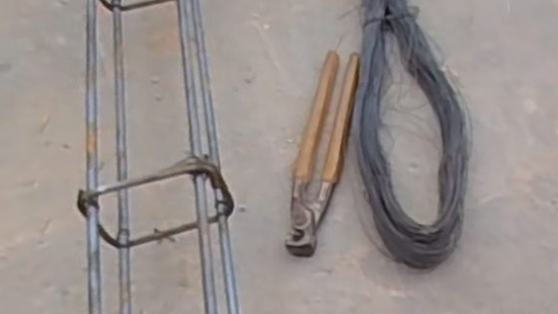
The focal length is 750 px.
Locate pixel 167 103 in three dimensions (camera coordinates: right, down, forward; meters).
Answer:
(-0.109, -0.055, 0.772)

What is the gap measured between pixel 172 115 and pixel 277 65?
114 mm

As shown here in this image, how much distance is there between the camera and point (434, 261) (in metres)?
0.608

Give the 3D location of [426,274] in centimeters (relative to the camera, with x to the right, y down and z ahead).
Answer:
(12.2, 9.8, 61.7)

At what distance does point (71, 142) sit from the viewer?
75.7 cm

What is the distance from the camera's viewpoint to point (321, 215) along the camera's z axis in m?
0.651

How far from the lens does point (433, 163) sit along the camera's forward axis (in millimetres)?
668

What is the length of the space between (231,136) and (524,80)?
290 mm

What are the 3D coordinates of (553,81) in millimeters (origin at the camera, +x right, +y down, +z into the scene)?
(266, -72, 693)

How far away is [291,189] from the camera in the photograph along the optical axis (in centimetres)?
68.8

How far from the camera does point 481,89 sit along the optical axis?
0.707 m

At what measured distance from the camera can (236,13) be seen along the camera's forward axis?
2.666ft

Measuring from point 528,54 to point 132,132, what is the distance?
404 millimetres

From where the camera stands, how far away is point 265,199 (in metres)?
0.686

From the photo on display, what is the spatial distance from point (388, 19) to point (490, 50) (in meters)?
0.109

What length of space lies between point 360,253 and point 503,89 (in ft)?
0.715

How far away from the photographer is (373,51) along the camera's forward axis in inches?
29.00
